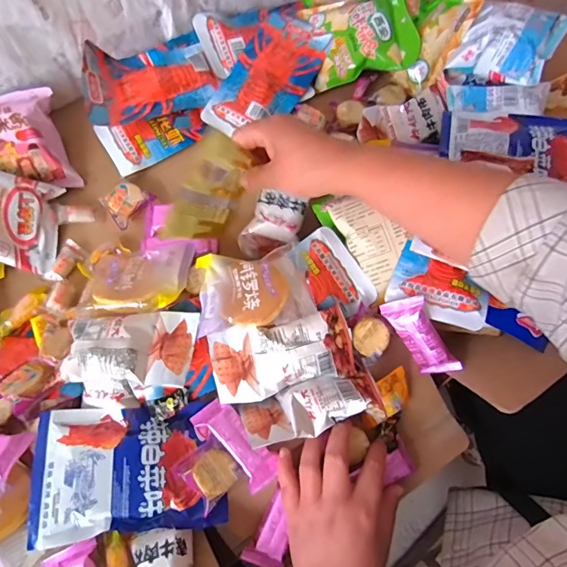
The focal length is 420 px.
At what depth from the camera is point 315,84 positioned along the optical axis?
0.593 metres

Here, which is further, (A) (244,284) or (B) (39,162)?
(B) (39,162)

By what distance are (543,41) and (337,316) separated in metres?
0.421

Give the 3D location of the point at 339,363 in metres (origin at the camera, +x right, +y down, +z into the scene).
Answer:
(0.057, 0.081, 0.414)

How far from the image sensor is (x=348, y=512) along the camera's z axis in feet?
1.199

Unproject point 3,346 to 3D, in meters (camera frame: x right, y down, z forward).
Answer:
(-0.301, 0.069, 0.452)

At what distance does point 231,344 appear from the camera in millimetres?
414

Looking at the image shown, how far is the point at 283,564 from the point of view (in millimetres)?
397

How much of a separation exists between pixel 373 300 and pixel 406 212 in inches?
4.36

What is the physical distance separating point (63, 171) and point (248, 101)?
0.243 metres

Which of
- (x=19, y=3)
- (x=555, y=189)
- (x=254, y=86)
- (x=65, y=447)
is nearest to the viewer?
(x=555, y=189)

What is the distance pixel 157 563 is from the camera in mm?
352

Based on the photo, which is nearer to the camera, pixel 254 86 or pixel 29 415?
pixel 29 415

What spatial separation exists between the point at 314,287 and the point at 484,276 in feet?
0.546

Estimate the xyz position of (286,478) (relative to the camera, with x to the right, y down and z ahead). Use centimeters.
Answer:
(0.3, 19.0, 39.6)

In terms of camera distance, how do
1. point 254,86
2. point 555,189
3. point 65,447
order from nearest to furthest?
1. point 555,189
2. point 65,447
3. point 254,86

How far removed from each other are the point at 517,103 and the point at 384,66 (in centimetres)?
17.4

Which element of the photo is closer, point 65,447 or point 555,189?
point 555,189

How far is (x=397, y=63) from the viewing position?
1.849 ft

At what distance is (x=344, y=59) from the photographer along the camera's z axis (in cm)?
57.3

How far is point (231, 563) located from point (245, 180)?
0.390m

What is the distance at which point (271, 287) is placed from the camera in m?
0.392

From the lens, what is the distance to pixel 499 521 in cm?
39.7
